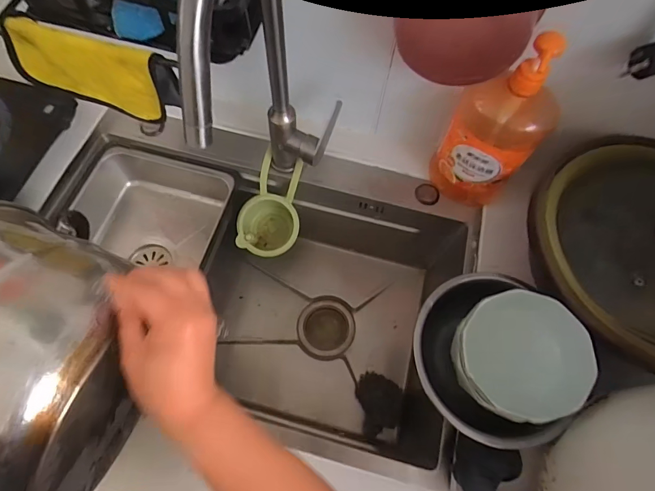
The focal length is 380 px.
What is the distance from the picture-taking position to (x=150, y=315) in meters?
0.29

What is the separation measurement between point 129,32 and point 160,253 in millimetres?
362

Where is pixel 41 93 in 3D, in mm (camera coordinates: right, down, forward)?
(-445, -237, 595)

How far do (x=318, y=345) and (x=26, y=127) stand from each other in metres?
0.60

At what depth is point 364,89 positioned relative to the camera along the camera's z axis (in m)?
0.67

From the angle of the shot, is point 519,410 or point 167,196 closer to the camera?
point 519,410

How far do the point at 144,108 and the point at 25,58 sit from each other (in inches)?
5.32

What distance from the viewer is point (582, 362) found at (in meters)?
0.42

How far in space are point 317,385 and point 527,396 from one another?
0.53 metres

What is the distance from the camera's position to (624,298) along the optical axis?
0.51 metres

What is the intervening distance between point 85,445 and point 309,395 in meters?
0.61

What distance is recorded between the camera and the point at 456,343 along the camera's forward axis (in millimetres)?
469

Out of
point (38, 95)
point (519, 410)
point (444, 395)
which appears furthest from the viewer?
point (38, 95)

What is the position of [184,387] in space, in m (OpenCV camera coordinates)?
(-0.107, 0.107, 0.287)

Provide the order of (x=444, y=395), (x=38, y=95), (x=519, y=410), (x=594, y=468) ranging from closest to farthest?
(x=594, y=468) → (x=519, y=410) → (x=444, y=395) → (x=38, y=95)

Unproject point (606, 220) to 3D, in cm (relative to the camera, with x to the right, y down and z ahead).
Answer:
(38.6, -3.5, 53.0)

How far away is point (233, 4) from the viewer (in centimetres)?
40.8

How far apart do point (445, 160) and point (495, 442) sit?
38.2cm

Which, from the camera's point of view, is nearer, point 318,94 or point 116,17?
point 116,17

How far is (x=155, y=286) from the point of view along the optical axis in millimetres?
297

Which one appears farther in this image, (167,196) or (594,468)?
(167,196)

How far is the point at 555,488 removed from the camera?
0.41 metres

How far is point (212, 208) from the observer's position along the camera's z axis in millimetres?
706
